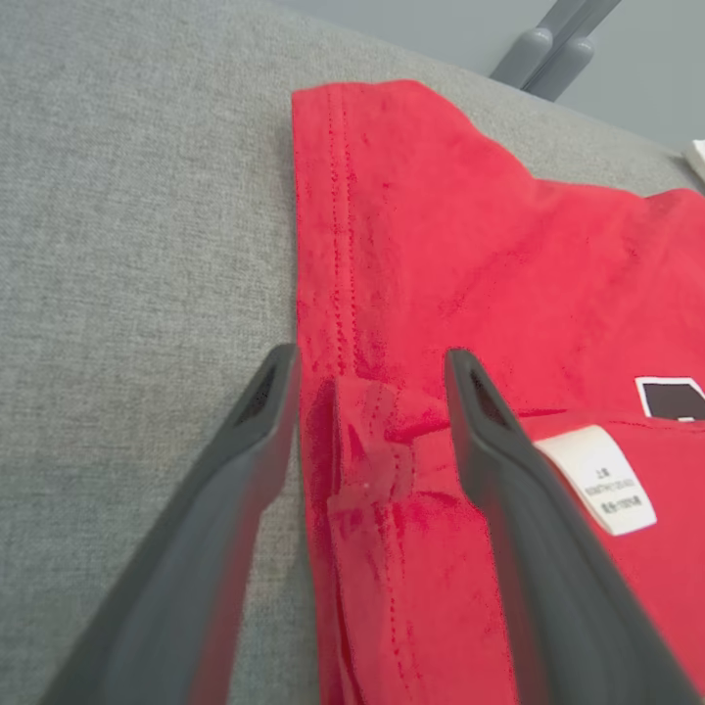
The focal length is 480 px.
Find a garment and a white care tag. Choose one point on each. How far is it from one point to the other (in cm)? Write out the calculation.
Garment: at (638, 309), depth ≈ 19.5 cm
White care tag: at (626, 497), depth ≈ 14.9 cm
Offset in the image plane ≈ 6.9 cm
Depth offset = 19.5 − 14.9 = 4.6 cm
Total distance = √(offset in the image plane² + depth offset²) = √(6.9² + 4.6²) = 8.3 cm
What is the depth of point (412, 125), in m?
0.17
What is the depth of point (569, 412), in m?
0.16
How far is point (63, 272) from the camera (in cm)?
12.2
